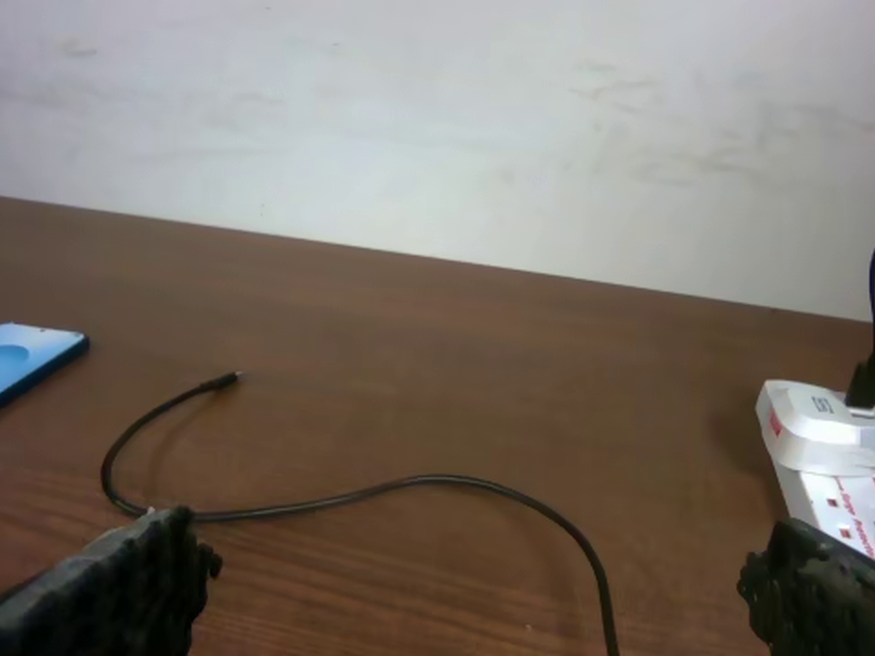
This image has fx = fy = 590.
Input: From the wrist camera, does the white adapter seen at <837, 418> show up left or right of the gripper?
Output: Right.
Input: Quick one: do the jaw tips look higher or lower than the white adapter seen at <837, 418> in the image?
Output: Lower.
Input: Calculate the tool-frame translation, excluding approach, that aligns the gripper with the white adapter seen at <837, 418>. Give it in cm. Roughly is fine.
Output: Right by 20 cm, down by 12 cm.
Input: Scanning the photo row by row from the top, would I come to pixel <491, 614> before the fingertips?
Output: No.
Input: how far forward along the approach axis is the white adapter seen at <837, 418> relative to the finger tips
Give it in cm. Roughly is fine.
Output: 21 cm.
